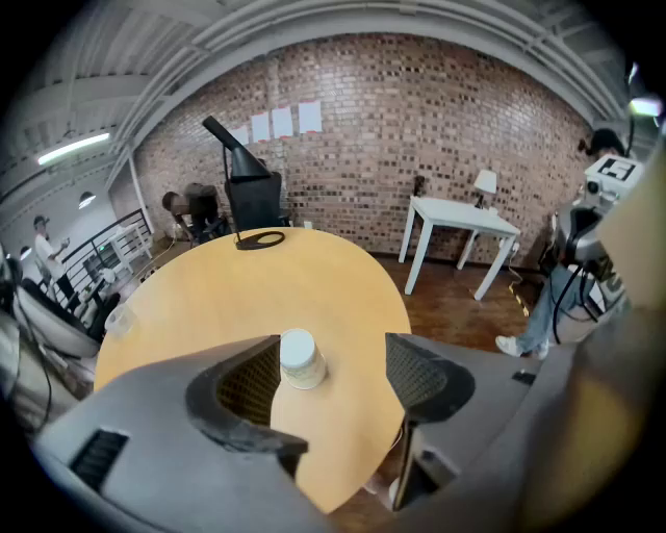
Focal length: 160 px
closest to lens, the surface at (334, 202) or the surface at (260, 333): The surface at (260, 333).
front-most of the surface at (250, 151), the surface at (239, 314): The surface at (239, 314).
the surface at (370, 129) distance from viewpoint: 1.09 meters.
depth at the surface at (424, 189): 1.28 meters.
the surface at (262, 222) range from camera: 1.28 meters.
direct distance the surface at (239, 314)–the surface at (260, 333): 0.08 meters.
